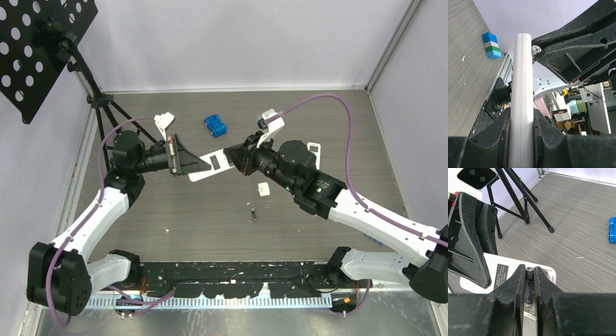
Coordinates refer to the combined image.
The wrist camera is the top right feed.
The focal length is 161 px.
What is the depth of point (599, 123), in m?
1.073
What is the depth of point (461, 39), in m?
0.540
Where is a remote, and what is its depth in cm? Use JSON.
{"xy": [522, 75], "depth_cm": 13.1}
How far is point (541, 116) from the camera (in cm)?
11.2
